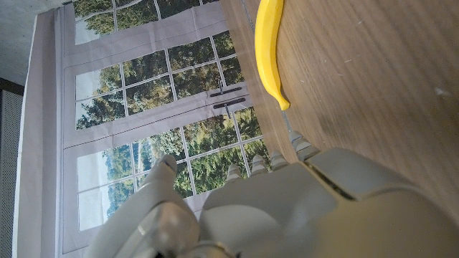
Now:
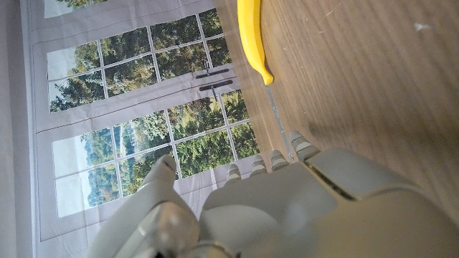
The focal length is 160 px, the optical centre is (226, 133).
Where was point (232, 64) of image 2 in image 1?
[245, 83]
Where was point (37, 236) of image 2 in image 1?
[60, 248]
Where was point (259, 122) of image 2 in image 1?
[272, 139]
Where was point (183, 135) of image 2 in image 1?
[198, 152]
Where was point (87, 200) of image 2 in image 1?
[106, 214]
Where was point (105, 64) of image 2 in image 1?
[127, 84]
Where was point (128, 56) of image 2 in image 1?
[147, 77]
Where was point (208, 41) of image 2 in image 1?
[221, 61]
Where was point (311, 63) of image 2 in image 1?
[330, 99]
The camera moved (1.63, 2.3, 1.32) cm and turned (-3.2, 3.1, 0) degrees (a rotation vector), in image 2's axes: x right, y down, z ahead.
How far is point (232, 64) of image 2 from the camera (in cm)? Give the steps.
Same point in image 1: (245, 83)
Lens distortion: small, but non-square pixels can throw off triangulation
Estimated depth ≈ 60.2 cm
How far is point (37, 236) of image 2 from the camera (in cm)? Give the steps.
Same point in image 1: (60, 248)
Lens distortion: small, but non-square pixels can throw off triangulation
Estimated depth ≈ 49.3 cm
